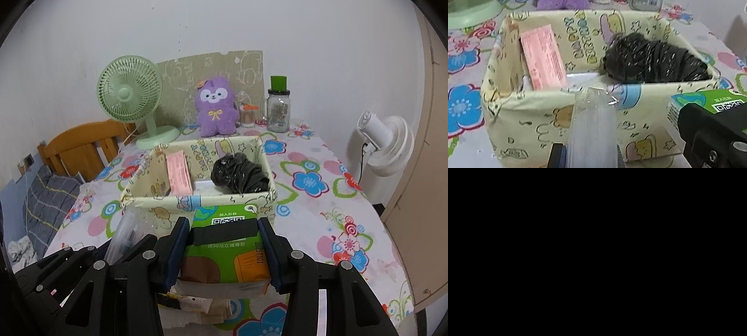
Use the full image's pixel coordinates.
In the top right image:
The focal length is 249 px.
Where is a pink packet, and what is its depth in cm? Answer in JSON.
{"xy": [542, 58], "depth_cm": 28.0}
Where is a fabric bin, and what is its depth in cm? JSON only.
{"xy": [540, 123], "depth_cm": 18.0}
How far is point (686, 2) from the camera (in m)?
0.717
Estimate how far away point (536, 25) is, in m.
0.287
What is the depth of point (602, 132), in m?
0.097
